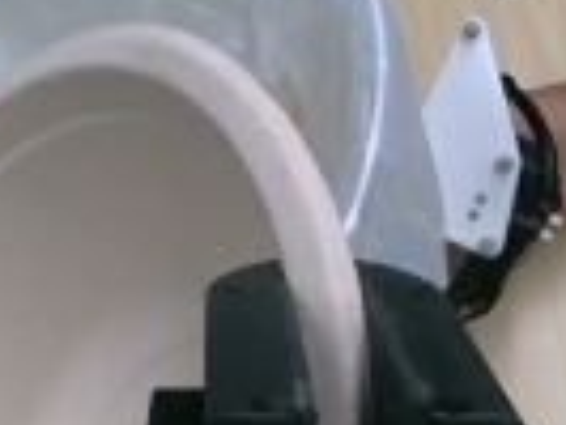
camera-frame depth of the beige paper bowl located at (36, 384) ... 19.1 cm.
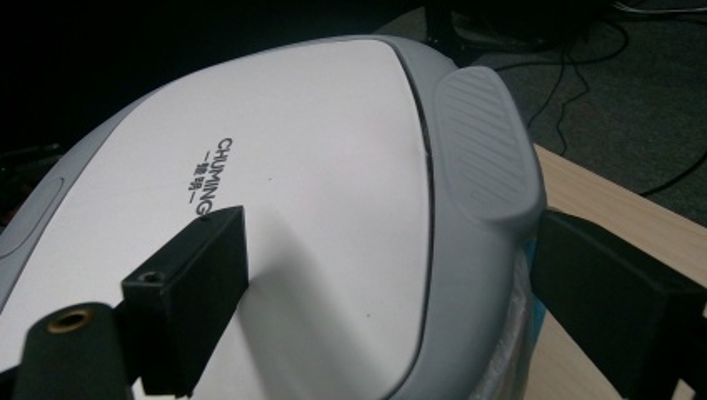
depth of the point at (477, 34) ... 157.8 cm.
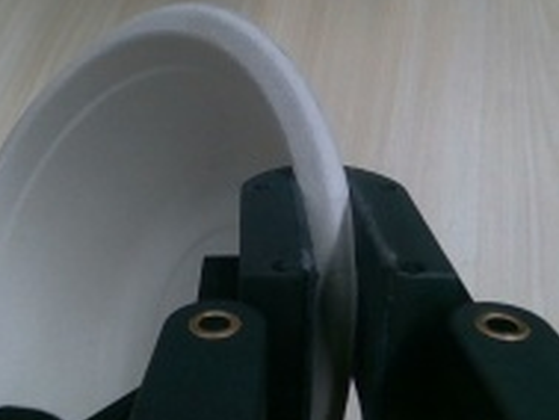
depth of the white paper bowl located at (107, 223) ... 19.3 cm.
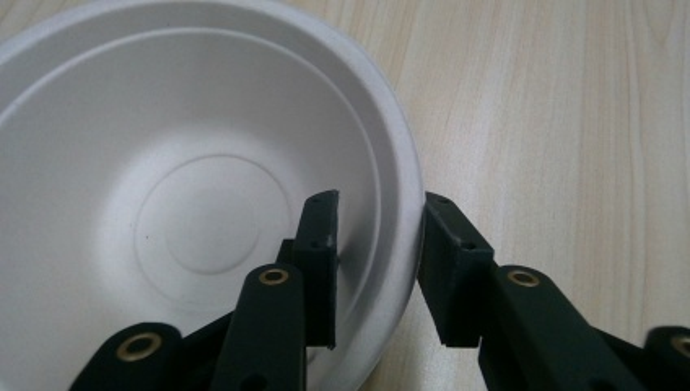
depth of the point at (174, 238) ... 13.1 cm.
